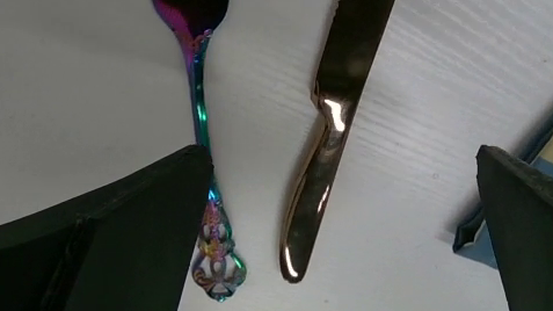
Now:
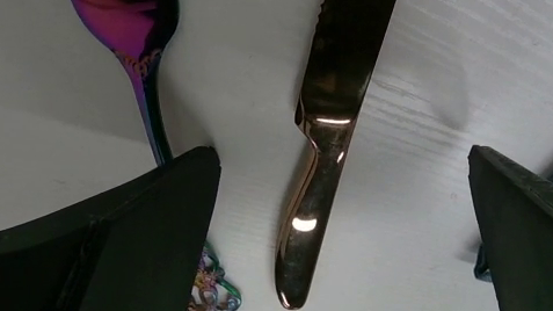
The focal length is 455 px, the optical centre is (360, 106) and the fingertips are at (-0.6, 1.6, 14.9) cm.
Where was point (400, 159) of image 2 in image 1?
[393, 138]
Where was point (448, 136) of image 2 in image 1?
[432, 119]
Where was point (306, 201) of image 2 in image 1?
[313, 172]
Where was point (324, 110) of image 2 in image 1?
[334, 89]
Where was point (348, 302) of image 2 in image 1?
[341, 281]
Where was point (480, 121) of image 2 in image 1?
[459, 106]
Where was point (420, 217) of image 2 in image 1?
[407, 196]
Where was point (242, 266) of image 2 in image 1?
[253, 236]
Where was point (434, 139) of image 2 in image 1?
[420, 122]
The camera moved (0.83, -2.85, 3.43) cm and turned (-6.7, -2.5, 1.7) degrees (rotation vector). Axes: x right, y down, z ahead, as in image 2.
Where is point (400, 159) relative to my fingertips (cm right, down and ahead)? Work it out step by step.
In image 1: (393, 138)
Lens distortion: small
Without the rotation = (393, 138) rotated by (6.7, 2.5, -1.7) degrees = (413, 83)
Disparity in y = 83 − 159 = -76 px
Pixels from centre = 83 − 106 = -23 px
Depth = (focal length × move down − pixels from centre × move ahead) / disparity = (455 × (-2.85) − (-23) × 3.43) / (-76) = (-1296.75 − (-78.89)) / (-76) = -1217.86 / (-76) = 16.0 cm
Right of the camera = (x − centre x) × depth / focal length = (400 − 360) × 16.0 / 455 = 1.4 cm
Down from the camera = (y − centre y) × depth / focal length = (159 − 106) × 16.0 / 455 = 1.9 cm
Offset = (right, down, depth) − fingertips = (1.4, 1.9, 16.0) − (-0.6, 1.6, 14.9) = (2.0, 0.3, 1.1) cm
If I closed now, would that point be between the fingertips? maybe
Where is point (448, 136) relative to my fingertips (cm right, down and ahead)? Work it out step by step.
In image 1: (432, 119)
Lens distortion: small
Without the rotation = (432, 119) rotated by (6.7, 2.5, -1.7) degrees = (452, 63)
Disparity in y = 63 − 136 = -73 px
Pixels from centre = 63 − 106 = -43 px
Depth = (focal length × move down − pixels from centre × move ahead) / disparity = (455 × (-2.85) − (-43) × 3.43) / (-73) = (-1296.75 − (-147.49)) / (-73) = -1149.26 / (-73) = 15.7 cm
Right of the camera = (x − centre x) × depth / focal length = (448 − 360) × 15.7 / 455 = 3.0 cm
Down from the camera = (y − centre y) × depth / focal length = (136 − 106) × 15.7 / 455 = 1.0 cm
Offset = (right, down, depth) − fingertips = (3.0, 1.0, 15.7) − (-0.6, 1.6, 14.9) = (3.6, -0.6, 0.8) cm
If I closed now, would that point be between the fingertips? maybe
